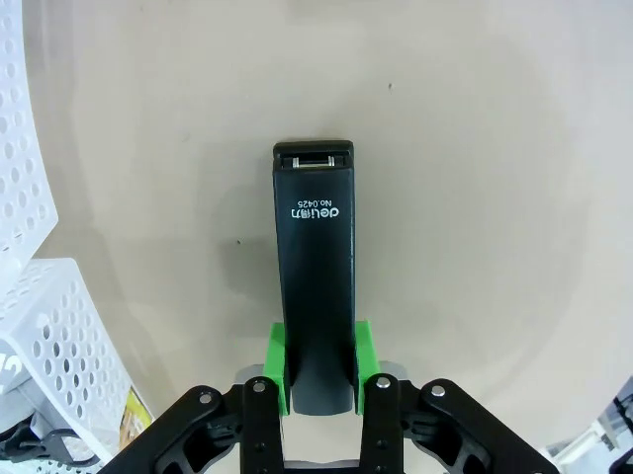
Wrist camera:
Estimate the true distance between the point at [176, 156] and the small black stapler at pixel [315, 257]. Answer in a sentence. Measured in 3D, the distance from the point at [176, 156] to the small black stapler at pixel [315, 257] is 7.5 cm.
How far into the scene is the point at [486, 33], counting from the camera? Answer in a sentence. From where the picture was taken, the point at [486, 33] is about 12.2 cm away.
Estimate how far the point at [234, 22] lies from the point at [138, 355] in the physical scene. Answer in a sentence. Measured in 3D, the distance from the point at [138, 355] to the point at [234, 22] is 19.9 cm.
how far away is the small black stapler at pixel [315, 257] from the camera in this shot
Answer in a sentence. From the lens, the small black stapler at pixel [315, 257] is about 13.0 cm away.
